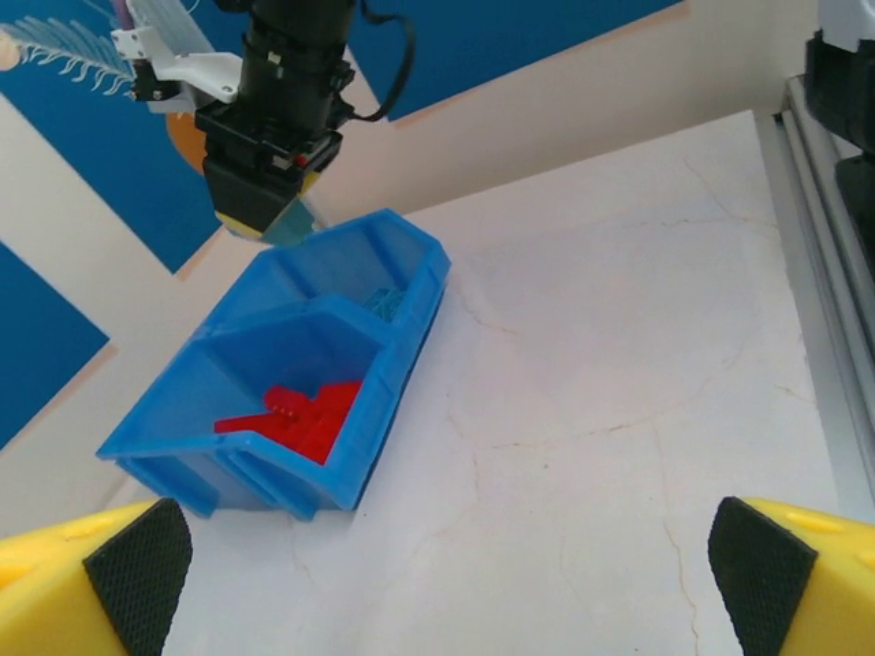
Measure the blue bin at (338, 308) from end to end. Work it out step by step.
Real size: about 35.8 cm
Edges: (199, 512), (426, 234)
Apparent size = sqrt((426 - 199)^2 + (512 - 234)^2) = 359 px
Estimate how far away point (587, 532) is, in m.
0.33
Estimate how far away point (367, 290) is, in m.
0.66
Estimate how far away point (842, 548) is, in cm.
7.0
